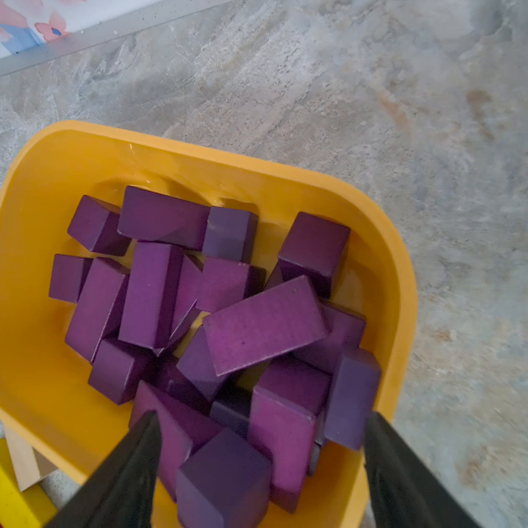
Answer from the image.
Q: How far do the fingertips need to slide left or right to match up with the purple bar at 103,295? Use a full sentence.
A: Measured left/right from the fingertips, the purple bar at 103,295 sits 10.0 cm left.
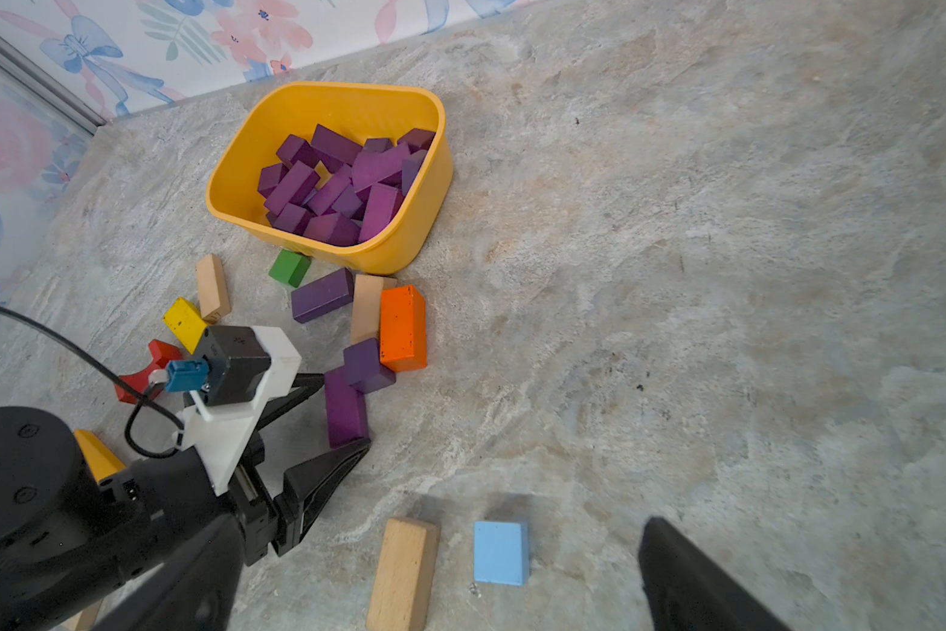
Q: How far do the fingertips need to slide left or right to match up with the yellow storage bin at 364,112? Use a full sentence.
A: Measured left/right from the fingertips, the yellow storage bin at 364,112 sits 9.4 cm left.
